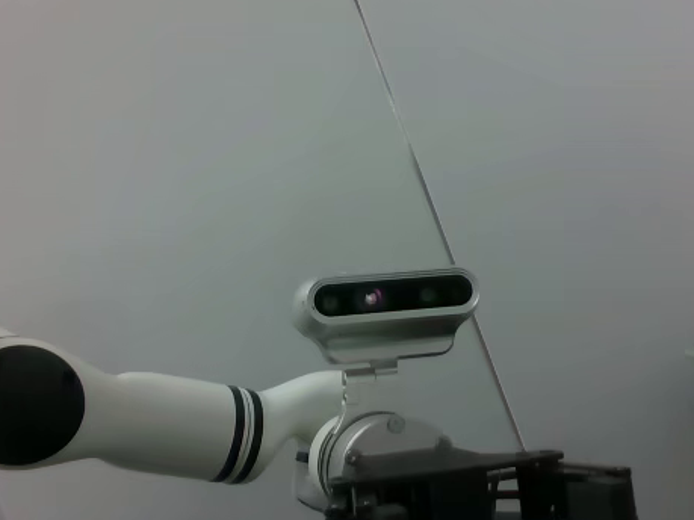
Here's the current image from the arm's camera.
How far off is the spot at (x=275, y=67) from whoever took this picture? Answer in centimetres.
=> The depth is 79.0 centimetres.
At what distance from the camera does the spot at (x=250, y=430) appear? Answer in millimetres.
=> About 530 millimetres from the camera.
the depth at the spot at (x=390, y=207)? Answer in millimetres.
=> Approximately 781 millimetres.
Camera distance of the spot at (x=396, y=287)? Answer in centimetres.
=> The spot at (x=396, y=287) sits about 50.1 centimetres away.
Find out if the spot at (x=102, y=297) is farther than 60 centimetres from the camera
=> yes
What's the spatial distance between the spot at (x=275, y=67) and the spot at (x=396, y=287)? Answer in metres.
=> About 0.350 metres, straight-line.
